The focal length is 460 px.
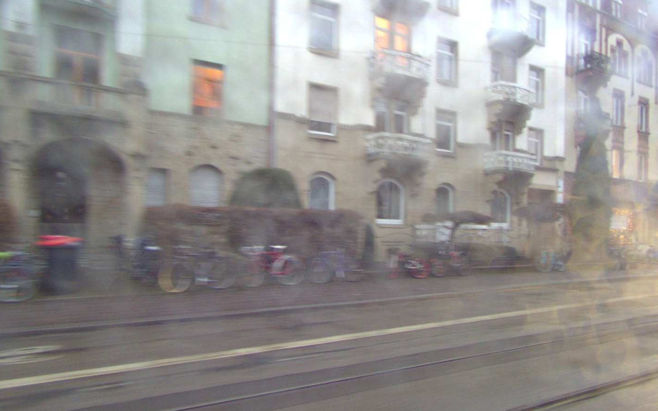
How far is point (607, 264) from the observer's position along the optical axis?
20185 mm

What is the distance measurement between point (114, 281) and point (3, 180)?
4286mm

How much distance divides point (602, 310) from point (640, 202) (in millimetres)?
31157

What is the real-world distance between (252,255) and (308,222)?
1.92m

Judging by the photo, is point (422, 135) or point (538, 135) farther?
point (538, 135)

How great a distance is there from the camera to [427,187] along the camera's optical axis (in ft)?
75.5

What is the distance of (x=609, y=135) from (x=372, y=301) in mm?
29769

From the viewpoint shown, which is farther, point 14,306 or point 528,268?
point 528,268

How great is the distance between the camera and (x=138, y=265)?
1059 centimetres

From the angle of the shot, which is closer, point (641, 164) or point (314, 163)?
point (314, 163)

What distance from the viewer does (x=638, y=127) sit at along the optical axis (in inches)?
1386

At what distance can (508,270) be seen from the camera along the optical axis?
16.2m

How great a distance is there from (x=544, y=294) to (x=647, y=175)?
1199 inches

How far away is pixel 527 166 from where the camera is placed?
25.3m

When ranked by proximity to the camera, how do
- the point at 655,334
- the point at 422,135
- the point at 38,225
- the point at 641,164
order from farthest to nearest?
the point at 641,164 > the point at 422,135 > the point at 38,225 > the point at 655,334

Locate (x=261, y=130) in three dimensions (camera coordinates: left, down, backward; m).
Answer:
(2.66, -2.82, -17.95)

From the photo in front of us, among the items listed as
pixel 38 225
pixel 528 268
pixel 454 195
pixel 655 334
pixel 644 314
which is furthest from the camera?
pixel 454 195

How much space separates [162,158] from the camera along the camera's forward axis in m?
15.9

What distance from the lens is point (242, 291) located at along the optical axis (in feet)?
33.8

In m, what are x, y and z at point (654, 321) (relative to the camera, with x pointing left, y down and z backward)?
(-5.62, 1.94, -8.15)

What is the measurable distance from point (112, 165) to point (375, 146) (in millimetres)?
10482

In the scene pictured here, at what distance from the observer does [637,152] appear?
115 feet

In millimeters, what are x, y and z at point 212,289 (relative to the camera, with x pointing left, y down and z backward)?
(2705, 1870, -10409)
